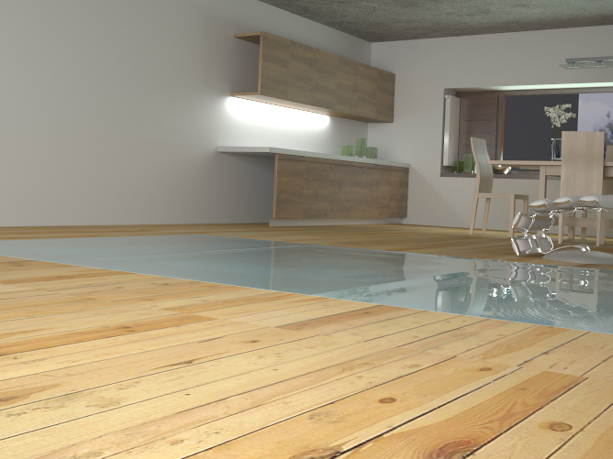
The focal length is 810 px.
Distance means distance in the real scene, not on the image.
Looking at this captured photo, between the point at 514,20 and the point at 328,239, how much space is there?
14.5 feet

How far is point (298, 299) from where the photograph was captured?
111 inches

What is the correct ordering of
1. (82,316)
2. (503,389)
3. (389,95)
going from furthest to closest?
1. (389,95)
2. (82,316)
3. (503,389)

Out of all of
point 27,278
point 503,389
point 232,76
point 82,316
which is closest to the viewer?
point 503,389

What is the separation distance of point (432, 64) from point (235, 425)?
9.77 m

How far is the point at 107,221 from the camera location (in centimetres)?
712

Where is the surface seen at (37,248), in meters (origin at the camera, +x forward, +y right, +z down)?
(4.34, -1.45, 0.10)

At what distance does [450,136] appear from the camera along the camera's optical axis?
10.6 metres

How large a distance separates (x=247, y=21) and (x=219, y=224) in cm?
227

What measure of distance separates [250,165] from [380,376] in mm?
7277

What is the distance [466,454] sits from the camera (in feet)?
3.98

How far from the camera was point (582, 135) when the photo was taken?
287 inches

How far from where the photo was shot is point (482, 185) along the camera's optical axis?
8552 mm

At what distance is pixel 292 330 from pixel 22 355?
29.2 inches

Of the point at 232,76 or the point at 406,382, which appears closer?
the point at 406,382

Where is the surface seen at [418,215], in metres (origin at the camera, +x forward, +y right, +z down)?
(10.74, 1.47, -0.18)

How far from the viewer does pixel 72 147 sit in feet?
22.1

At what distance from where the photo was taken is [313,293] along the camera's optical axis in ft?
9.83

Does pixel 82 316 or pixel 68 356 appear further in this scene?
pixel 82 316

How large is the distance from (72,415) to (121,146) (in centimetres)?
613

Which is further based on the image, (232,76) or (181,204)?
(232,76)

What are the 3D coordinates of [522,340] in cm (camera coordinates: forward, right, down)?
(222, 58, 30)

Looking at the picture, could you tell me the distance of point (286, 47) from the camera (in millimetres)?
8645
